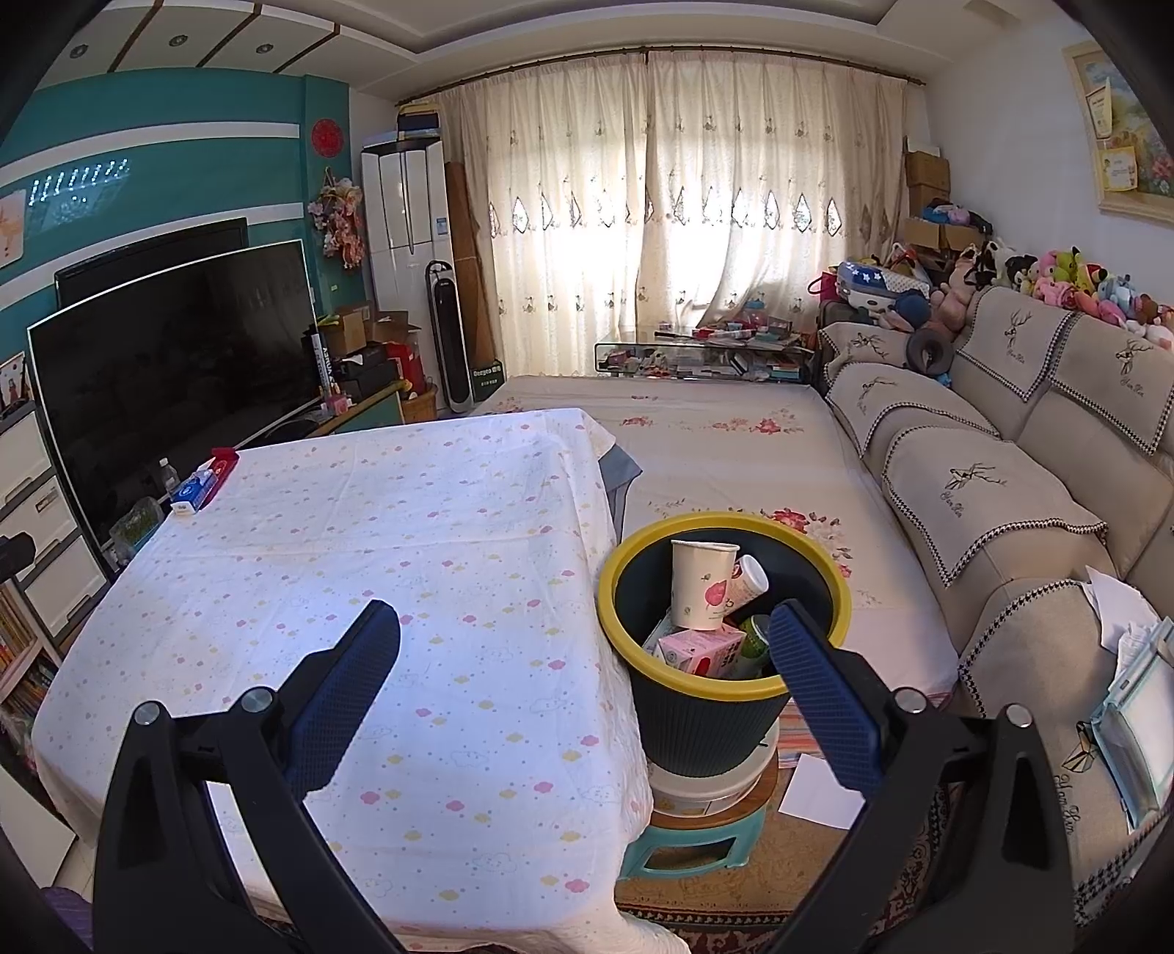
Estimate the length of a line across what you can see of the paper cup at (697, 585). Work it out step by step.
Physical size ≈ 5.5 cm
Endpoints: (671, 584), (727, 588)
Size in pixels = √((727 - 671)² + (588 - 584)²) = 56 px
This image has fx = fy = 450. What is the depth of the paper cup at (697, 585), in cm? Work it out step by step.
Distance from the camera = focal length × physical size / size in pixels = 450 × 5.5 / 56 = 44.2 cm
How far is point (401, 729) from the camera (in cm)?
22.6
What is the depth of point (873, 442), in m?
1.333
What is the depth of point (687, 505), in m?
1.350
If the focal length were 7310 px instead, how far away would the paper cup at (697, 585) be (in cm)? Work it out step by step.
Distance from the camera = focal length × physical size / size in pixels = 7310 × 5.5 / 56 = 717.9 cm
